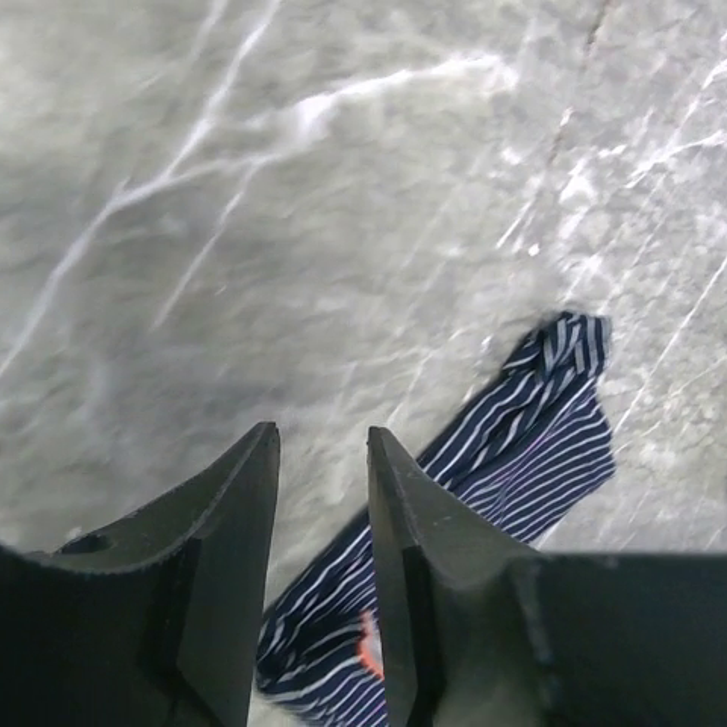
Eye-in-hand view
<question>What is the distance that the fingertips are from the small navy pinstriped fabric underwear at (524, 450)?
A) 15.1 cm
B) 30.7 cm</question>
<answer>A</answer>
